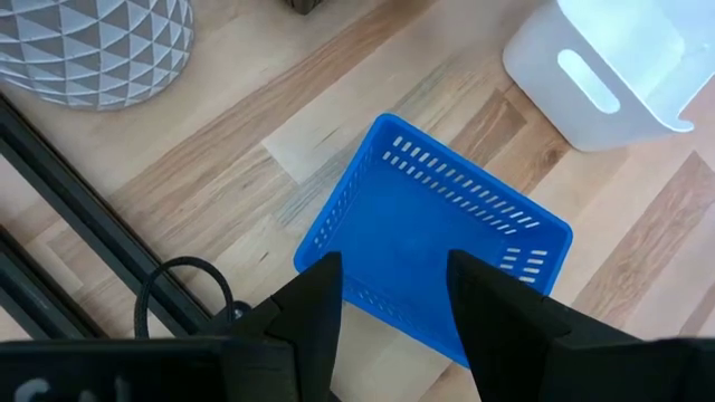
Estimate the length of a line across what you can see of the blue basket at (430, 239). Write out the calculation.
True size ≈ 11.6 cm
Opposite edges: (390, 326), (484, 170)
Apparent size = sqrt((484 - 390)^2 + (326 - 170)^2) = 182 px
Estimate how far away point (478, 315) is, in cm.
8.3
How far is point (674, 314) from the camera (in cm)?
31.3
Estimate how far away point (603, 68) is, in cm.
24.3
